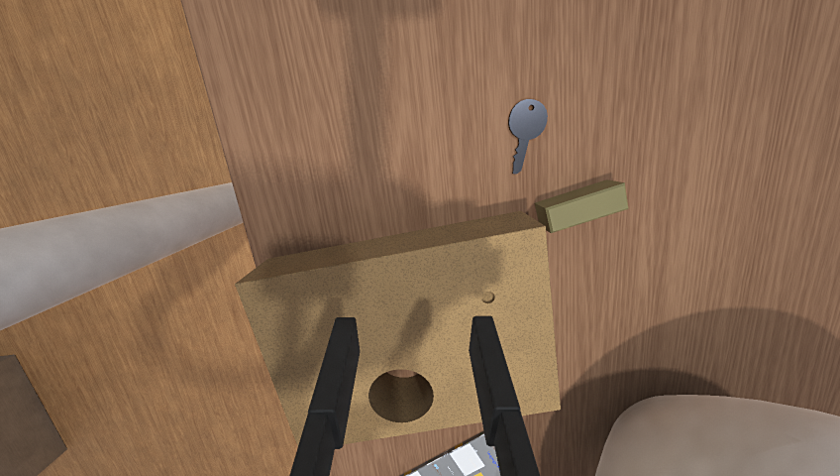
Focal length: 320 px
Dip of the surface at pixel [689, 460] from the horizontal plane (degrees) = 69
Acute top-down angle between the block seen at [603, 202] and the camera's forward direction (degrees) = 74
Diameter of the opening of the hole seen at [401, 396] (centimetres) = 4.8
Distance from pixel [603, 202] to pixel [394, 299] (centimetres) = 15.9
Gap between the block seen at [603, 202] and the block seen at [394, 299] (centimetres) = 1.1
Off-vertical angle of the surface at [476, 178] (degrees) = 90
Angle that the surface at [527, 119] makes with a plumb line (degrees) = 90
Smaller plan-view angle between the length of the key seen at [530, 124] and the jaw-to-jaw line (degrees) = 81
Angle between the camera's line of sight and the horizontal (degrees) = 74
